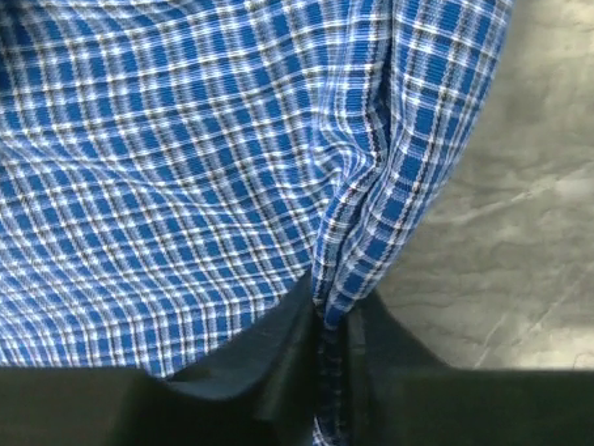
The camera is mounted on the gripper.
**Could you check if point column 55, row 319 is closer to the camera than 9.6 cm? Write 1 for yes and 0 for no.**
0

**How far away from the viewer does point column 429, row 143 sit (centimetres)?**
10.1

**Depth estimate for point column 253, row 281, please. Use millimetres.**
144

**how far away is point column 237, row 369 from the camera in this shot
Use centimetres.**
7.8

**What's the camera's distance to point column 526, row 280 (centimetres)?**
13.3

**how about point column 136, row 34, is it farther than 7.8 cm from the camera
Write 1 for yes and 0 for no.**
1

